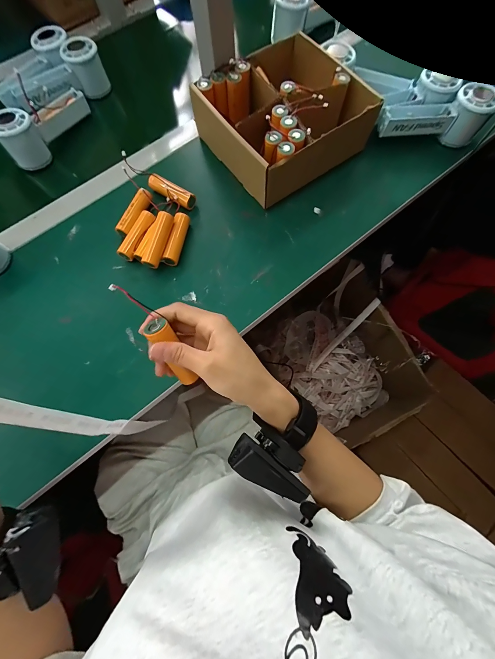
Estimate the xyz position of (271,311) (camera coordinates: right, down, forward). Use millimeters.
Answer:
(31, -24, 359)

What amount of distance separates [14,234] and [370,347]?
914 millimetres

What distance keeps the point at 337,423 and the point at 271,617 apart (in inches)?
29.35

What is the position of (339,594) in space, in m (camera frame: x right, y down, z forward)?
(0.054, 0.156, 0.159)

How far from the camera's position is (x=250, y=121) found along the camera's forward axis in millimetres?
346

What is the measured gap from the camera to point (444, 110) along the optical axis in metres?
0.40

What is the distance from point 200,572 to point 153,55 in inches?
36.34

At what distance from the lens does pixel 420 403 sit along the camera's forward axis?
68.9 centimetres

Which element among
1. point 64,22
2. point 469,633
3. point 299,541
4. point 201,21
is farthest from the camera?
point 64,22

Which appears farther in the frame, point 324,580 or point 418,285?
point 418,285

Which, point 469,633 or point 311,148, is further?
point 311,148

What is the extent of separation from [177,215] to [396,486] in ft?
1.37

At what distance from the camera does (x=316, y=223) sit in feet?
1.28

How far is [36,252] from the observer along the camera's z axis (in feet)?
1.24

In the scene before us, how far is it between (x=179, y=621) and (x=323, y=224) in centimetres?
43.2

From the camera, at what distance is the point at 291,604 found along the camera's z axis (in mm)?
161

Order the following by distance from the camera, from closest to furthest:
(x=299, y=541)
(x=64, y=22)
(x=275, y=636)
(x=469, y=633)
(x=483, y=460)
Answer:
1. (x=469, y=633)
2. (x=275, y=636)
3. (x=299, y=541)
4. (x=64, y=22)
5. (x=483, y=460)

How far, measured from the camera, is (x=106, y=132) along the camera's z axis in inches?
20.07

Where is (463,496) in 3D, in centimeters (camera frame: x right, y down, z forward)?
(61.8, 47.7, 77.3)

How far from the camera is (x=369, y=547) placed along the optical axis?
191mm

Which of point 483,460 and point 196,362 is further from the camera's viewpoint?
point 483,460

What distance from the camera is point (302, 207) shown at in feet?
1.30

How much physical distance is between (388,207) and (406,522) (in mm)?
382
